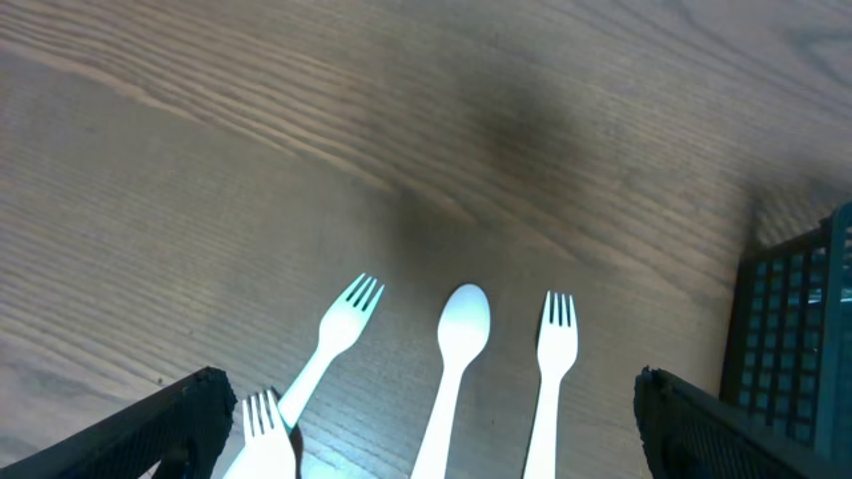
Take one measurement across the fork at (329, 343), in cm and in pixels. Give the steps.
Actual span: about 10.3 cm
Endpoints: (282, 414), (373, 278)
Span in the image = sqrt((373 - 282)^2 + (414 - 278)^2) = 164 px
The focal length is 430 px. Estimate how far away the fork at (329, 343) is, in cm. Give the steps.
Distance = focal length * actual span / span in the image = 430 * 10.3 / 164 = 27.0 cm
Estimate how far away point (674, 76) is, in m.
0.346
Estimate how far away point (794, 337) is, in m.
0.239
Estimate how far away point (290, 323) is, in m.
0.286
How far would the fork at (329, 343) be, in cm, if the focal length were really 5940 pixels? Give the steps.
Distance = focal length * actual span / span in the image = 5940 * 10.3 / 164 = 373.1 cm
